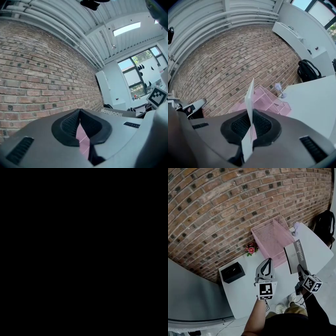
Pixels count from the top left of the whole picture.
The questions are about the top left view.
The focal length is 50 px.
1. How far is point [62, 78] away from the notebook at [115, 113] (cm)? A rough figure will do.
It comes to 61 centimeters.
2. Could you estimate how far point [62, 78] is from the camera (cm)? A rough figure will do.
Somewhere near 57 centimeters.
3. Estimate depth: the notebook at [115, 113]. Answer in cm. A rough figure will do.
The notebook at [115, 113] sits about 21 centimeters away.
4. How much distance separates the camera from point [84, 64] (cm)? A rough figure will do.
Estimated at 137 centimeters.
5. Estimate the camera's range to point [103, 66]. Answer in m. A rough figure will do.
It's roughly 2.56 meters from the lens.
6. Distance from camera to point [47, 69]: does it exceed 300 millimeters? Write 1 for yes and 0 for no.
1
